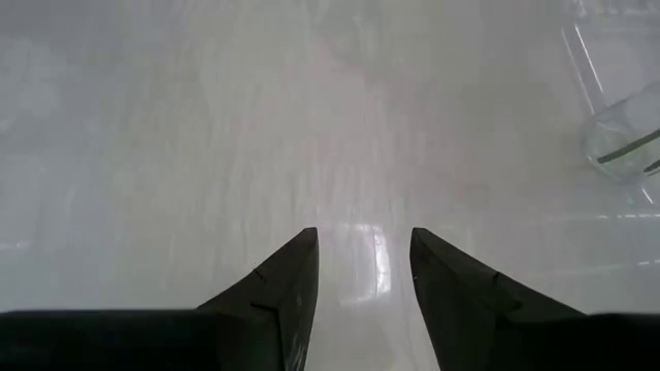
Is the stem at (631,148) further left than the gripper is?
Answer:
no
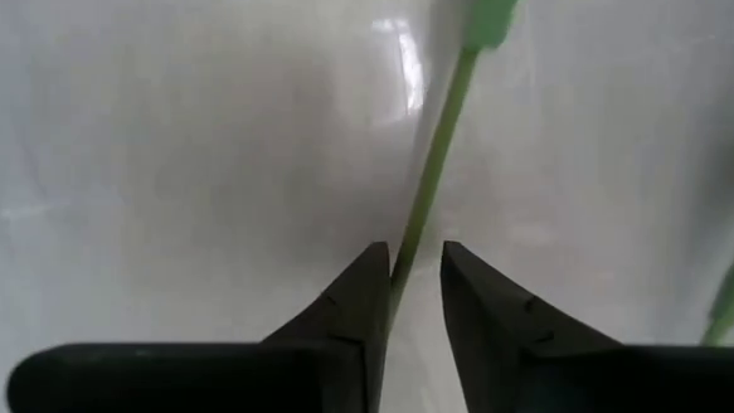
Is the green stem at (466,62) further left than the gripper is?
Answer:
no
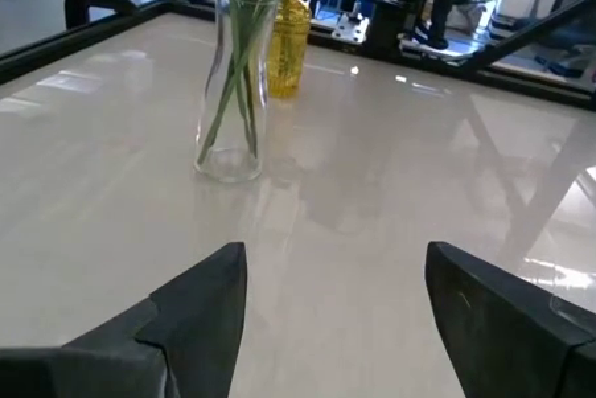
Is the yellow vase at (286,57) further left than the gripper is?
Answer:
yes
